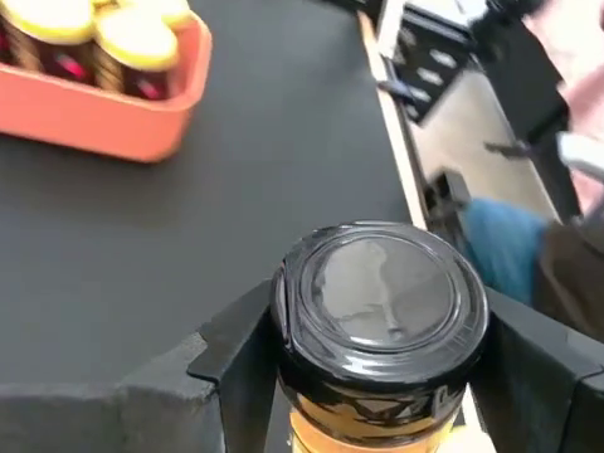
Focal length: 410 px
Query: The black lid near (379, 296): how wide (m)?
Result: 0.041 m
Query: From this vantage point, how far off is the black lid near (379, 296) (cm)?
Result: 8.4 cm
